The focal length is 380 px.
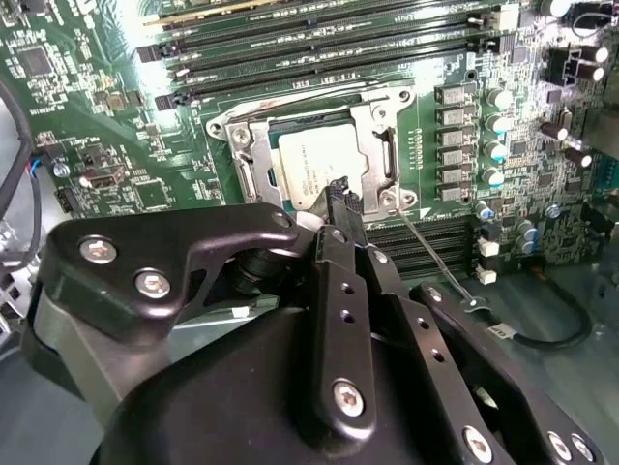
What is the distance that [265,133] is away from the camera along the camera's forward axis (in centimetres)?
18.6

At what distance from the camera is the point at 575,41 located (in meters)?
0.17

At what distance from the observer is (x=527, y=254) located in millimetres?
233

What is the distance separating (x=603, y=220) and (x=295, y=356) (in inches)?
8.03

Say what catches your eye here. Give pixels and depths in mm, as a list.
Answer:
- cpu cover [256, 165]: 195 mm

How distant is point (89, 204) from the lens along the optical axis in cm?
21.3

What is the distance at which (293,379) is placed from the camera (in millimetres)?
73

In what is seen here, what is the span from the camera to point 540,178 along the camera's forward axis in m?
0.21

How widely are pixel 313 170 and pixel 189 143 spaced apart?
2.57 inches

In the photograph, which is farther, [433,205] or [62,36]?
[433,205]

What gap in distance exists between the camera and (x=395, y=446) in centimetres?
6.8

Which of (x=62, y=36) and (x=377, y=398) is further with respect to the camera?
(x=62, y=36)

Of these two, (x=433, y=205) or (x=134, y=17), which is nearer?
(x=134, y=17)

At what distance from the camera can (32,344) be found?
7.8cm

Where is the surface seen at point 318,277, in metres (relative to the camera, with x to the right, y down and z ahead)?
(0.003, 0.012, 0.098)

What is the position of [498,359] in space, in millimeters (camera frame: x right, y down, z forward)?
(50, 34, 100)

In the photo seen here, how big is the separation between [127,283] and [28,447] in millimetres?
195

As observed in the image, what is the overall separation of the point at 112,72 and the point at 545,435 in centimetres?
20.8
